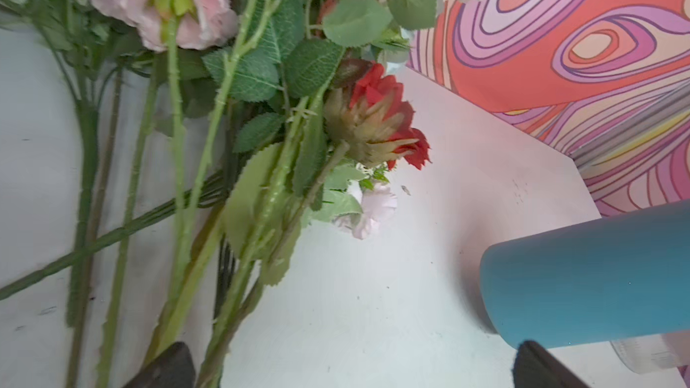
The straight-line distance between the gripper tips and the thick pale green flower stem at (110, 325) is 16 cm.
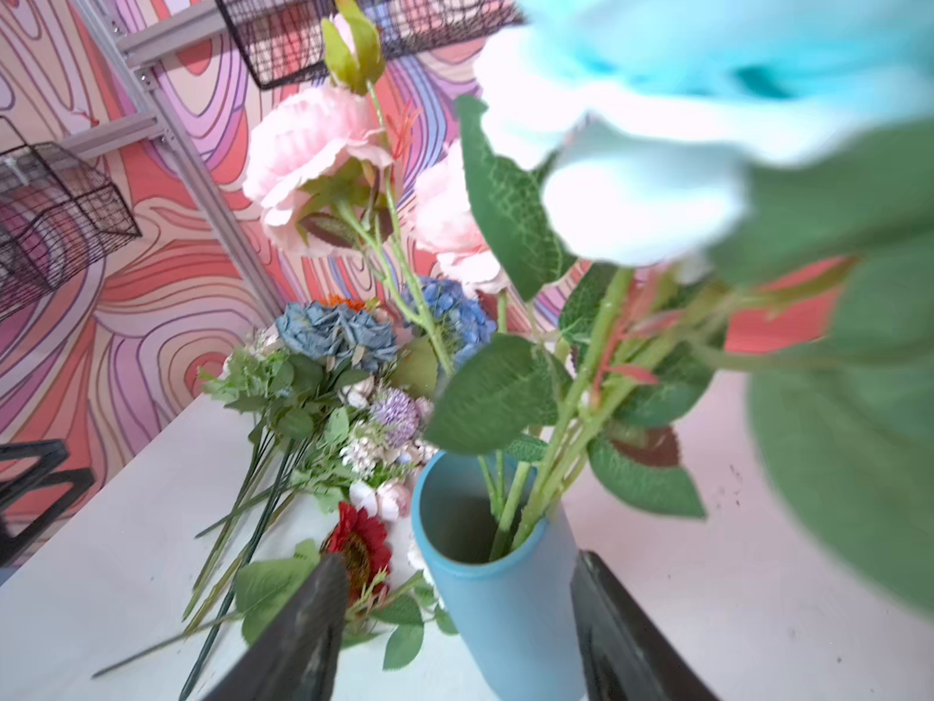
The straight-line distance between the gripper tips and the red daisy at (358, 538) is 32 cm.
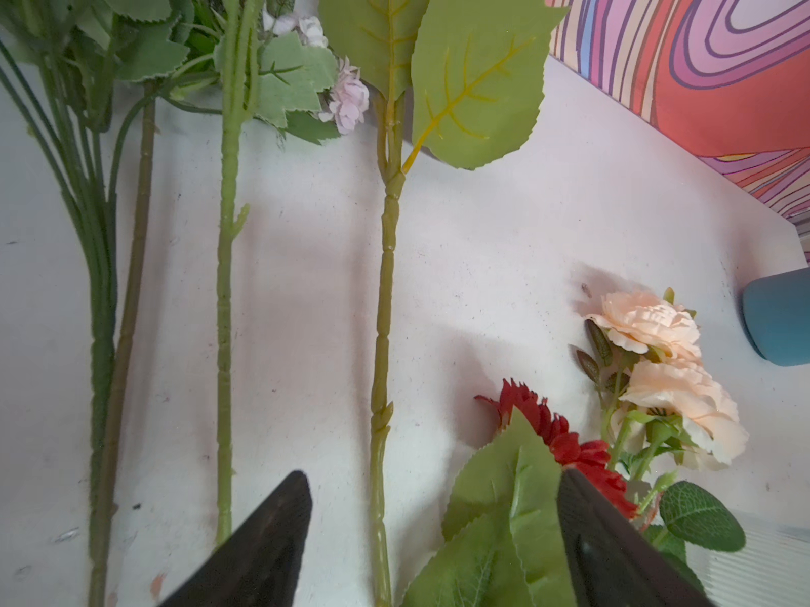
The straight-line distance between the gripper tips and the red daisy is 8 cm.
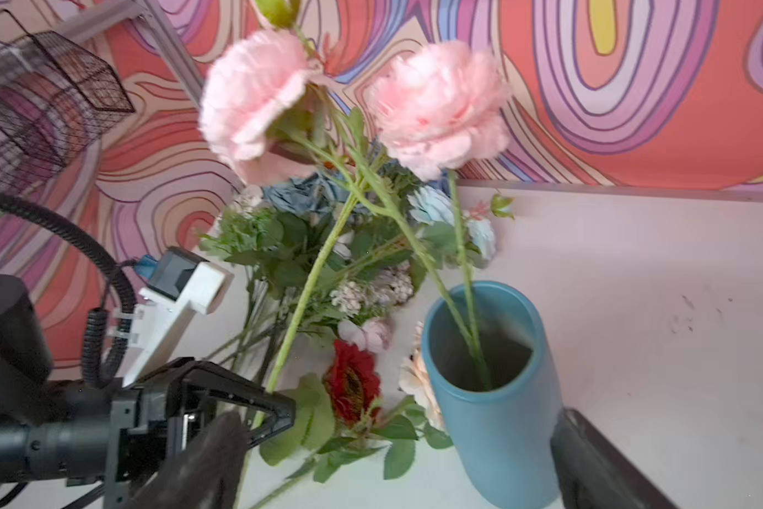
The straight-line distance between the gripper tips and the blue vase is 14 cm.
